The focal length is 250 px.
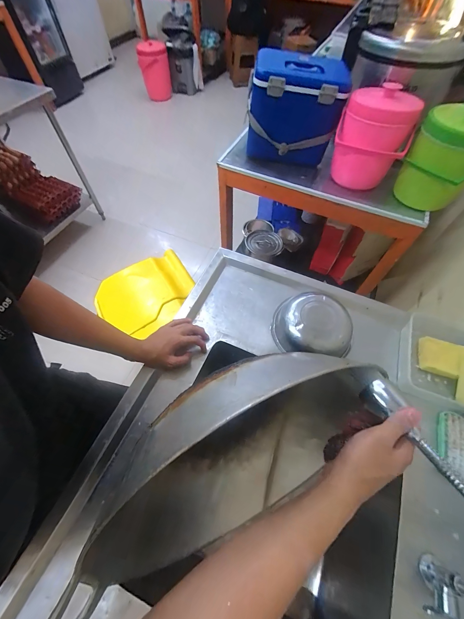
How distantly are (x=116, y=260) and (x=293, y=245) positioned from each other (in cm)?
144.5

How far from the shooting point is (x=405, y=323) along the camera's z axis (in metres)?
0.619

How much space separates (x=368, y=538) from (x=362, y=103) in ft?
4.128

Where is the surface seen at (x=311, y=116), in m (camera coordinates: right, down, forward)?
(0.272, -0.659, 0.859)

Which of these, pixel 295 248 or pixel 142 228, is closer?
pixel 295 248

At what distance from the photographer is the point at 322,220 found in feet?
5.594

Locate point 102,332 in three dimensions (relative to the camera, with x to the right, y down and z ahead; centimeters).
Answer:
(-25.6, 4.5, 49.6)

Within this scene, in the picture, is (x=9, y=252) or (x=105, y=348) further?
(x=105, y=348)

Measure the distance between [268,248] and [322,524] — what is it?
4.444ft

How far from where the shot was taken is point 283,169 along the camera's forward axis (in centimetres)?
103.6

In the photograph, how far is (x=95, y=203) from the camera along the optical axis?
191.9 centimetres

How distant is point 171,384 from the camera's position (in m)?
0.561

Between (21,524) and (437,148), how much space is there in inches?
46.88

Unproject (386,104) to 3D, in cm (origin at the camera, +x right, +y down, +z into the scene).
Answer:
(46.2, -61.3, 75.3)

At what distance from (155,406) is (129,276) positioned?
68.9 centimetres

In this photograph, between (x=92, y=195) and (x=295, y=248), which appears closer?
(x=295, y=248)

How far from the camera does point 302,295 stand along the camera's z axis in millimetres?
645

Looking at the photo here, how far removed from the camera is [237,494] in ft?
1.965

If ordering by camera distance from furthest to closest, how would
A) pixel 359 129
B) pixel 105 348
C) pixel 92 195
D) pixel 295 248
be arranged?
pixel 92 195 → pixel 295 248 → pixel 359 129 → pixel 105 348

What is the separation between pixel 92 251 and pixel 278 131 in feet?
5.706

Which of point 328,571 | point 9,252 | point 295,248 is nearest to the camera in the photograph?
point 9,252

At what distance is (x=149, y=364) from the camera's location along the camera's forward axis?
560 millimetres

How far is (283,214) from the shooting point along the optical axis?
1782mm
